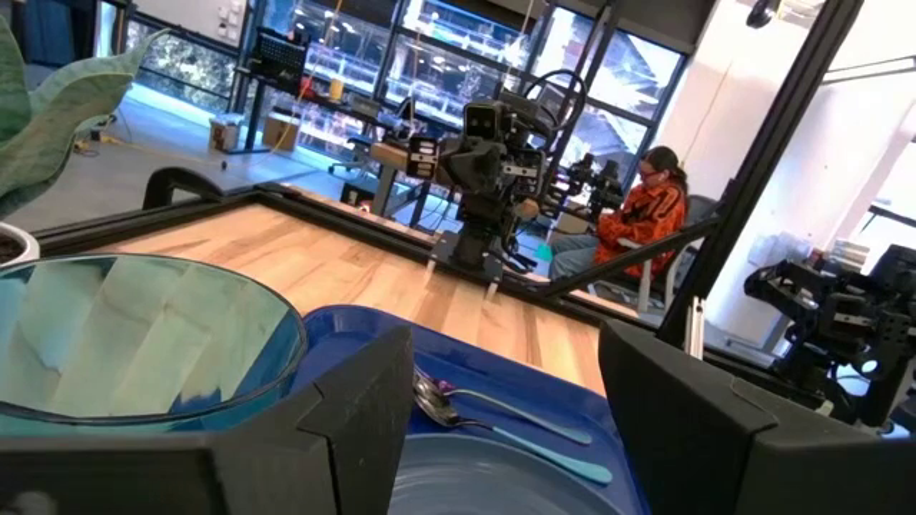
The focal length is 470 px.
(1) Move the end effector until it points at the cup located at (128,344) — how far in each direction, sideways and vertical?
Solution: Left 5.1 inches; down 1.1 inches.
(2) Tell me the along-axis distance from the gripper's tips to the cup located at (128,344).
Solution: 1.8 inches.
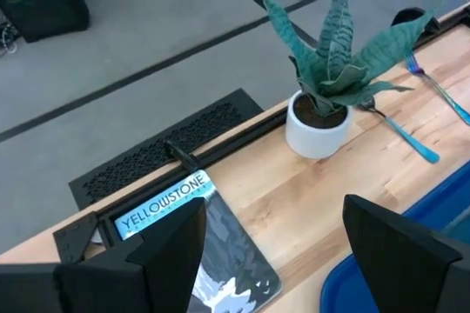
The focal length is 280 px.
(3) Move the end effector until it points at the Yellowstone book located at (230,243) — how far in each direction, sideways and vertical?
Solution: Left 1.4 inches; down 7.5 inches.
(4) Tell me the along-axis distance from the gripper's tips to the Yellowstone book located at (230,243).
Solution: 9.2 inches.
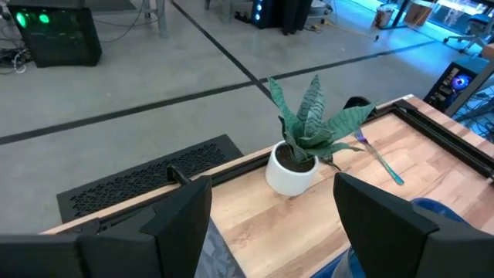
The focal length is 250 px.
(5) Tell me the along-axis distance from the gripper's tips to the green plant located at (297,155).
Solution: 13.4 inches.
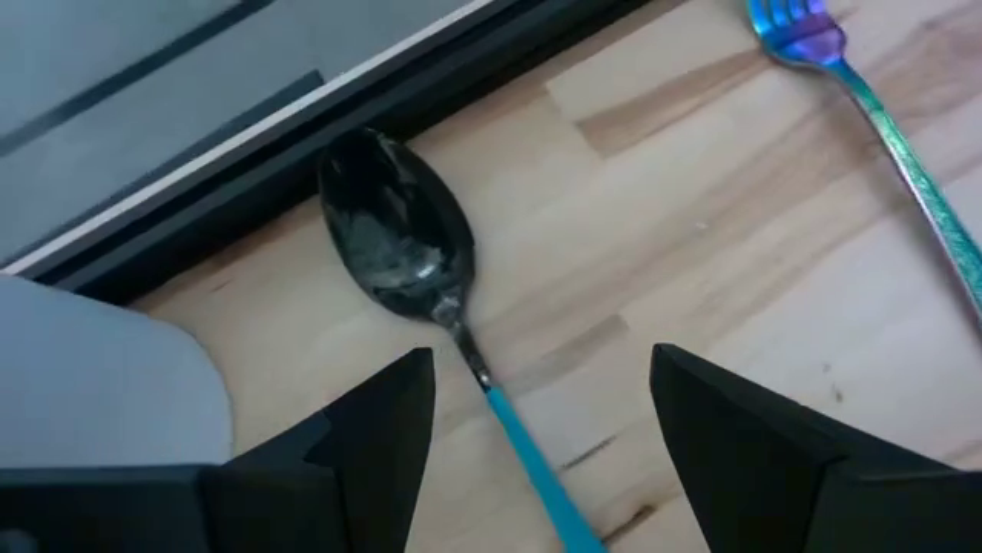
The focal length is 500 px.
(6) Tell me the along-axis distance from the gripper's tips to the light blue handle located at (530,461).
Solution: 0.7 inches.
